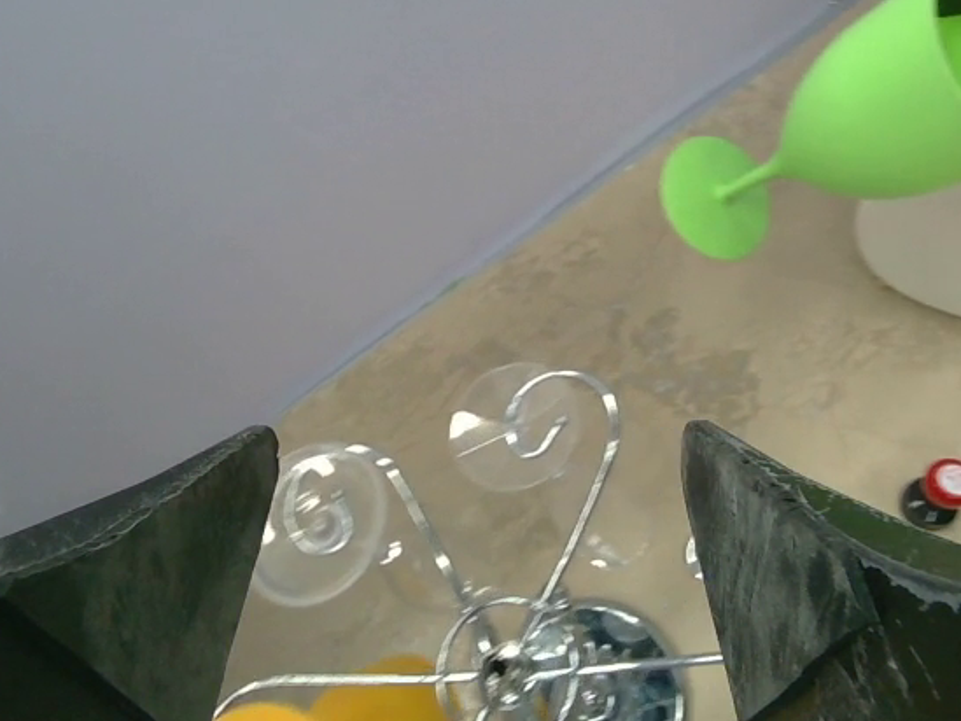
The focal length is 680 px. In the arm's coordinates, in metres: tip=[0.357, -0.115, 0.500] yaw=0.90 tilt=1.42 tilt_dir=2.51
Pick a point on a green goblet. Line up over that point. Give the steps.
Green goblet: at (919, 100)
Going straight down, the gripper lands at: (637, 680)
Gap right in the image ≈ 0.145 m
Gap up in the image ≈ 0.138 m
Image right, in the arm's axes = (cos(yaw), sin(yaw)) = (cos(0.90), sin(0.90)) = (0.622, 0.783)
Image up, in the arm's axes = (-sin(yaw), cos(yaw)) = (-0.783, 0.622)
Move = gap right * image right + gap up * image up = 0.145 * (0.622, 0.783) + 0.138 * (-0.783, 0.622) = (-0.018, 0.199) m
Goal = tip + move = (0.357, -0.115) + (-0.018, 0.199) = (0.339, 0.084) m
Distance to move = sqrt((-0.018)^2 + 0.199^2) = 0.200 m
Lined up to begin with (within 0.02 m)? 0.200 >= 0.02, so no
